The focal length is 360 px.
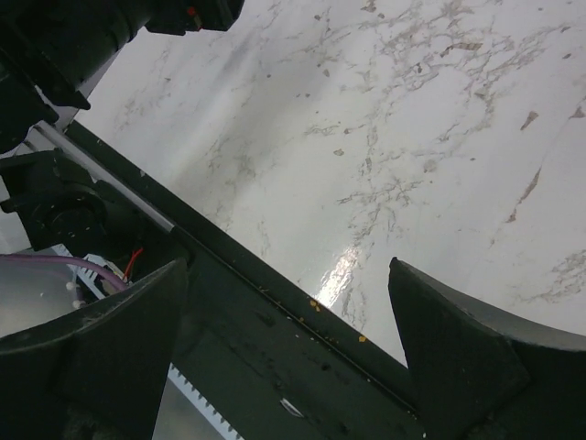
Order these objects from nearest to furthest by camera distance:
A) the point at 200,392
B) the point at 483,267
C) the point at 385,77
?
the point at 483,267
the point at 200,392
the point at 385,77

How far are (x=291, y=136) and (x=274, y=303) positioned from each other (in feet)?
0.610

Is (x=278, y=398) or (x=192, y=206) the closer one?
(x=278, y=398)

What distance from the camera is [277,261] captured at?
37.1 centimetres

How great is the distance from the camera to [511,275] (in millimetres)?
294

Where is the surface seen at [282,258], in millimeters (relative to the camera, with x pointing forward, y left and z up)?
(370, 9, -39)

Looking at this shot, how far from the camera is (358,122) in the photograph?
381 millimetres

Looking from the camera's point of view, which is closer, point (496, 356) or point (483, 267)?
point (496, 356)

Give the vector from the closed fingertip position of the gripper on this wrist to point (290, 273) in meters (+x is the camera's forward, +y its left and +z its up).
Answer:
(0.213, -0.001, -0.032)

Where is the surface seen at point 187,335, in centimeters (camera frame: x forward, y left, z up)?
(37.8, 11.0, -12.2)

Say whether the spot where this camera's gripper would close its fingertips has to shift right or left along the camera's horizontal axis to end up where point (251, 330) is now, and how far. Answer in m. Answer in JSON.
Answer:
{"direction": "left", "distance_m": 0.038}

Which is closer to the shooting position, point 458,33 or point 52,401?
point 52,401

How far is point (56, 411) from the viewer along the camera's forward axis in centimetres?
6.7

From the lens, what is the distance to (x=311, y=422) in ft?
1.025

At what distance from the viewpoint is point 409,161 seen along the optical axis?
35.0cm

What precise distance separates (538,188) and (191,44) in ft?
1.531

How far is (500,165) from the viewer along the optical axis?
320 mm

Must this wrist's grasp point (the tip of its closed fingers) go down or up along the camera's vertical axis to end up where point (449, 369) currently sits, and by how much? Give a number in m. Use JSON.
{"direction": "down", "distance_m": 0.019}

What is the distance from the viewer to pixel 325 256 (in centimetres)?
35.4

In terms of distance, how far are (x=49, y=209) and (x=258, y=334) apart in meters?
0.220

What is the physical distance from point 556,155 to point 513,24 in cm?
14.6

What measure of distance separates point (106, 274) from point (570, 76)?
528 millimetres

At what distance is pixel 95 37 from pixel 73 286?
1.060 ft

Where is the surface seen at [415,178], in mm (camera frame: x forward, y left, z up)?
(344, -119, 41)

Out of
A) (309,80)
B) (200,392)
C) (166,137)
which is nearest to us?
(200,392)

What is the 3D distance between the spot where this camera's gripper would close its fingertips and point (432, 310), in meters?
0.062

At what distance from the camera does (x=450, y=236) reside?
0.318 metres
